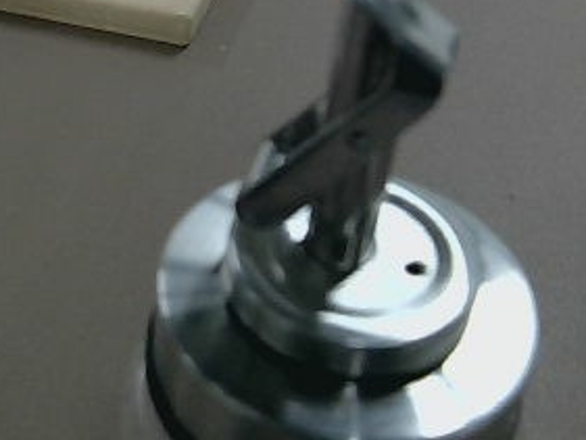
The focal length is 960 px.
Of the point at (174,257) and the point at (105,103), which lies nearer to the camera? Answer in JSON.

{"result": "point at (174,257)"}

Check if the point at (365,301) is closer to camera than the point at (46,236). Answer in JSON.

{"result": true}

What's the distance to the point at (491,86) from the camera position in m? Answer in JSON.

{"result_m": 0.451}

Need depth of the point at (86,284) from the camera. (in m) Answer in JSON.

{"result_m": 0.340}

At what distance from the camera does the point at (324,422) appear in m? Answer in JSON.

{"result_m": 0.117}

